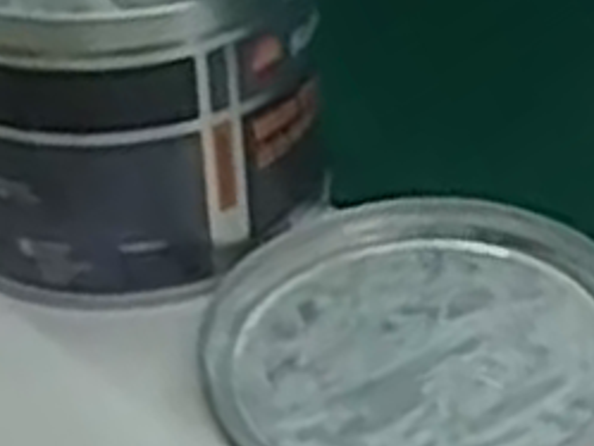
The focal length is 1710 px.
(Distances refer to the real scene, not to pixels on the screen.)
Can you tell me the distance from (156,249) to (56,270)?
33 mm

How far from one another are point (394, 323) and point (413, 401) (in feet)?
0.128

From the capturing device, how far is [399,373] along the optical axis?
20.04 inches

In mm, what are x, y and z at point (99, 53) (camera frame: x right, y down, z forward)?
(-56, -48, 492)

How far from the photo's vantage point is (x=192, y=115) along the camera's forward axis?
0.506 m

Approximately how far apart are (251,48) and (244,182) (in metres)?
0.048

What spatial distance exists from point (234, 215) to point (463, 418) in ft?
0.332

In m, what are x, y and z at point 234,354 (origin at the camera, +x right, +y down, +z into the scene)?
(-0.018, 0.039, 0.516)

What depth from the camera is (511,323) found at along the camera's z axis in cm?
52.1

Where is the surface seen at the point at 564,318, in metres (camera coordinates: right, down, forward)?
(0.082, 0.029, 0.521)

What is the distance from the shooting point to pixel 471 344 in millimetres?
515

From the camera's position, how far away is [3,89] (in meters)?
0.500

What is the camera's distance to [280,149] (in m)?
0.535

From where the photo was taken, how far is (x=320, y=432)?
48.9cm

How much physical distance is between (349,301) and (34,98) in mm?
116

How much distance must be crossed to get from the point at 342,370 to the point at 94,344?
7.5cm

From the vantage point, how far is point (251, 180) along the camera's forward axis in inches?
21.18

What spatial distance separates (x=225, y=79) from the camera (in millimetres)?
508
